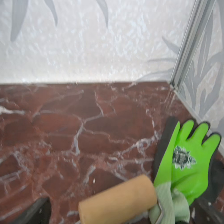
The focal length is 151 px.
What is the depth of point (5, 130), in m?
0.28
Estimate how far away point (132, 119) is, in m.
0.34
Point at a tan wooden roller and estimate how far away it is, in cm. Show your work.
Location: (117, 205)
Edges: (80, 223), (154, 187)
Span in pixels = √((154 − 80)² + (223 − 187)²) = 82 px
Actual span ≈ 9.5 cm
Distance from the camera = focal length × actual span ÷ span in pixels = 151 × 9.5 ÷ 82 = 17.5 cm
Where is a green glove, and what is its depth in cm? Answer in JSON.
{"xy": [187, 159], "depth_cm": 25.6}
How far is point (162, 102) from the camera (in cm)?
39.5
